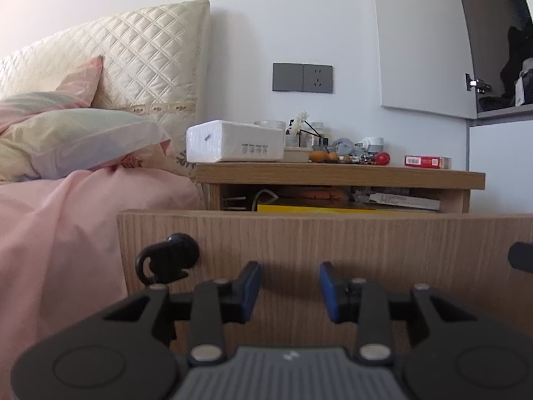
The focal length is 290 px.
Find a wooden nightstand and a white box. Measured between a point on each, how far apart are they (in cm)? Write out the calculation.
Wooden nightstand: at (339, 175), depth ≈ 33.7 cm
White box: at (233, 141), depth ≈ 38.5 cm
Difference across the image ≈ 14.6 cm
Depth difference = 38.5 - 33.7 = 4.8 cm
Distance = √(difference across the image² + depth difference²) = √(14.6² + 4.8²) = 15.4 cm
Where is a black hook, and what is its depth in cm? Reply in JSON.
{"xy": [168, 258], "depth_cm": 14.0}
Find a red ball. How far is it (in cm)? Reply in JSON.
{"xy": [382, 158], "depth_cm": 57.4}
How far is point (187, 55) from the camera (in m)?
0.619
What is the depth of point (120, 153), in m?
0.387
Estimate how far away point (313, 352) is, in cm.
6.1
